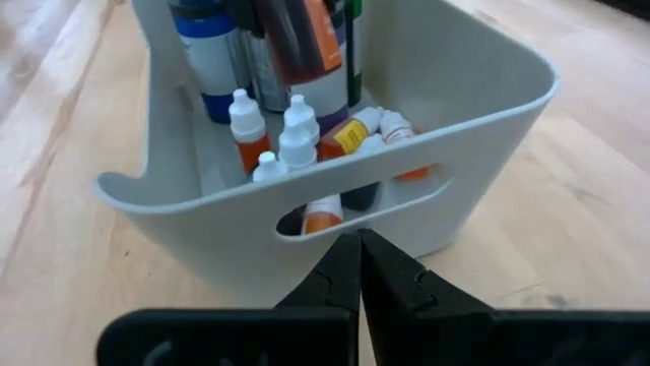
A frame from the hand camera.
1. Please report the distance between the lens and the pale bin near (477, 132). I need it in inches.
3.6 in
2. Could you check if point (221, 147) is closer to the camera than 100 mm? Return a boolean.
false
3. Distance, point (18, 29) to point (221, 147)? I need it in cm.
35.5 cm
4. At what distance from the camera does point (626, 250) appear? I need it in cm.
14.8 cm
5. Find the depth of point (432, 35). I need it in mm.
155 mm
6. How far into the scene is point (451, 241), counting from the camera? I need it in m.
0.153 m
